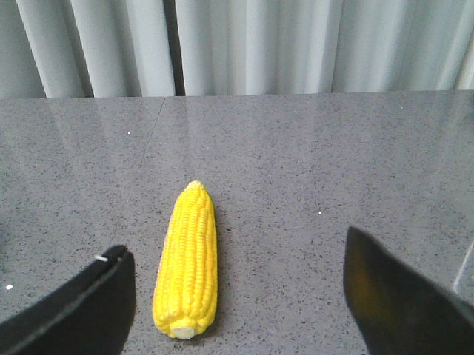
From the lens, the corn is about 0.303 m away.
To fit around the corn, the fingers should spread 0.049 m.
